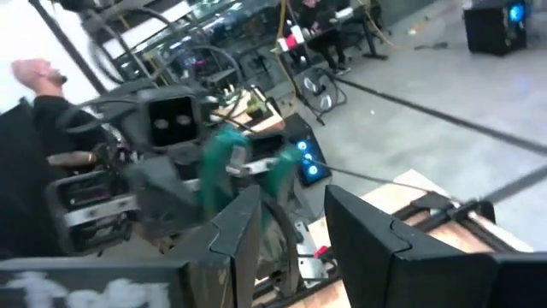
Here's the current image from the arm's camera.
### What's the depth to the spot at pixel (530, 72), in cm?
225.1 centimetres or so.

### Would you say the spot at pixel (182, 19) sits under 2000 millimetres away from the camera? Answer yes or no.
no

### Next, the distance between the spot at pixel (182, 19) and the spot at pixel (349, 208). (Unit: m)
5.075 metres

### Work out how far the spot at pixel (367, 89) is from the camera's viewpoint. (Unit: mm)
3410 millimetres or so.

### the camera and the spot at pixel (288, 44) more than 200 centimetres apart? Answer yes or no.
yes

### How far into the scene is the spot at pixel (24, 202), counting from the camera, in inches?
The spot at pixel (24, 202) sits about 99.7 inches away.

